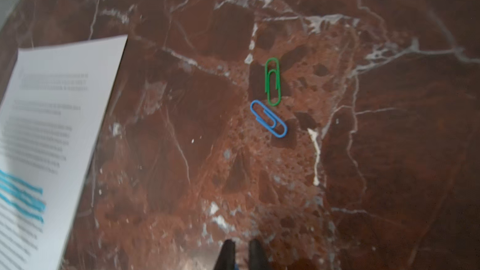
can u tell if the blue paperclip at column 269, row 112 is left or right of gripper Answer: Right, as far as I can tell.
How much does the wrist need to advance for the fingertips to be even with the blue paperclip at column 269, row 112? Answer: Something like 5.1 centimetres.
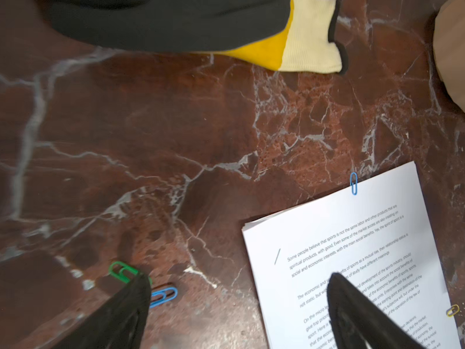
can u tell if the yellow paperclip at column 452, row 311 is left or right of gripper Answer: Right, as far as I can tell.
How much does the wrist need to advance for the fingertips to be even with the yellow paperclip at column 452, row 311? Answer: Something like 6.8 centimetres.
